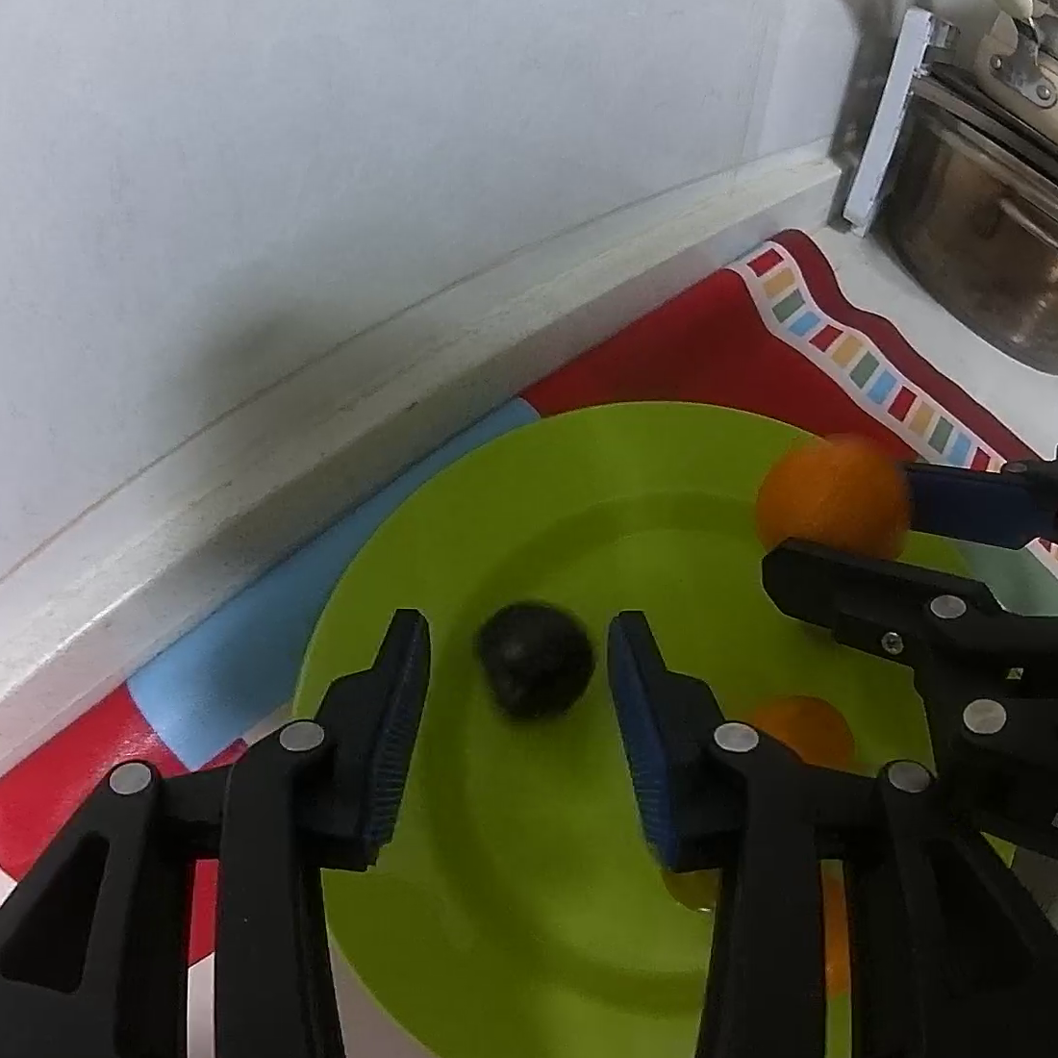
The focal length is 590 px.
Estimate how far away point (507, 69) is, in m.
0.13
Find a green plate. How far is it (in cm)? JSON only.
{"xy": [516, 928], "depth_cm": 11.3}
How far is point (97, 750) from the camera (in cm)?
12.5
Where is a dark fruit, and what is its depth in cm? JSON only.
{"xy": [533, 650], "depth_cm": 14.4}
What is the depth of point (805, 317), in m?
0.25
